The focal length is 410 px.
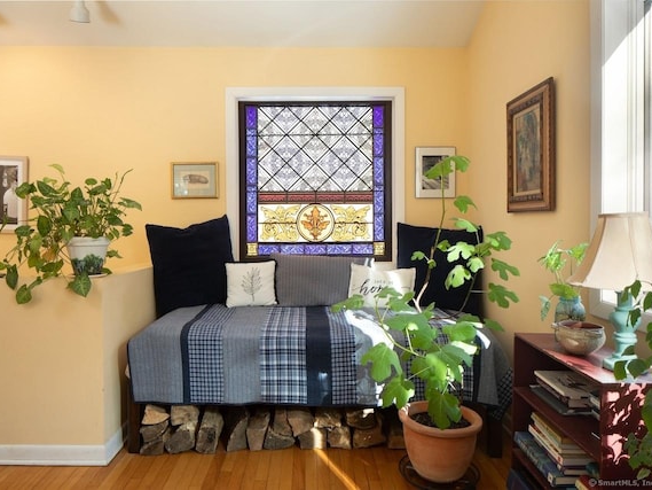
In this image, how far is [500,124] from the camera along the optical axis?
8.22ft

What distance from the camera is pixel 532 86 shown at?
2169 millimetres

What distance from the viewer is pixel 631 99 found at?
1.59 meters

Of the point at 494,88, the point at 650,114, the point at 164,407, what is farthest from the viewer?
the point at 494,88

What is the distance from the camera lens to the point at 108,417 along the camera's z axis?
2.00 meters

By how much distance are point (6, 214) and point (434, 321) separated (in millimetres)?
3107

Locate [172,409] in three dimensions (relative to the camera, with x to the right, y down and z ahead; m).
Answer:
(-0.79, 0.85, 2.08)

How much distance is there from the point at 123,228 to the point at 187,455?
1219mm

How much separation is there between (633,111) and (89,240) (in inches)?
96.0

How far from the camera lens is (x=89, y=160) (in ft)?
9.76

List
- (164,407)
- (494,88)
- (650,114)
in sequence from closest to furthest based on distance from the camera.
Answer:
(650,114)
(164,407)
(494,88)

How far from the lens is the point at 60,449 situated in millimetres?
1957

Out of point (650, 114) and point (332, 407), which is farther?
point (332, 407)

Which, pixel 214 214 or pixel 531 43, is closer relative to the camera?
pixel 531 43

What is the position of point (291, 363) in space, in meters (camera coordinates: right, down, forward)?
(-0.17, 0.59, 2.03)

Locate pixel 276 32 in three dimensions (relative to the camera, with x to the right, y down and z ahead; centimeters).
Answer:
(-35, -151, 288)

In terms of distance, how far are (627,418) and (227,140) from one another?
2.73m

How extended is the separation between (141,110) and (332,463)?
8.76 feet

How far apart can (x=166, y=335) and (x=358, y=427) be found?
1.10 m

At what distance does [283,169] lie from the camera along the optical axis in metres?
3.11

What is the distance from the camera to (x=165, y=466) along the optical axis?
196cm

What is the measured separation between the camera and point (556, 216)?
1.96 metres
